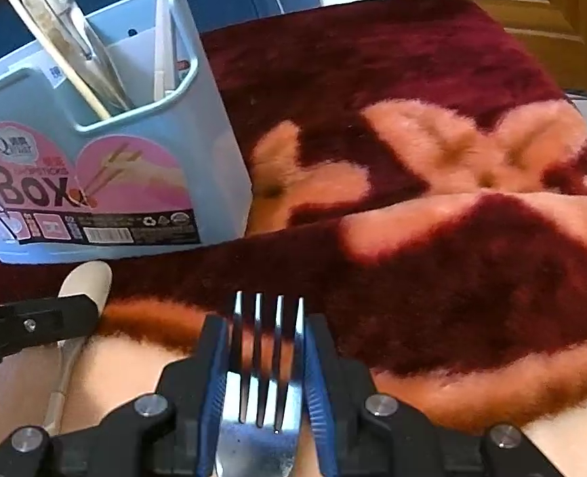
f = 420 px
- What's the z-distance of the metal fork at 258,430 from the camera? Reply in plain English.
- Roughly 4.4 in.
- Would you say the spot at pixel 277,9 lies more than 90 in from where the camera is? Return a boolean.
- false
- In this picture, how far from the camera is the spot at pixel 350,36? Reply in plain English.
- 12.9 in or so.
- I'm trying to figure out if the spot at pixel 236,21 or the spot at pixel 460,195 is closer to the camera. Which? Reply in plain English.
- The spot at pixel 460,195 is nearer the lens.
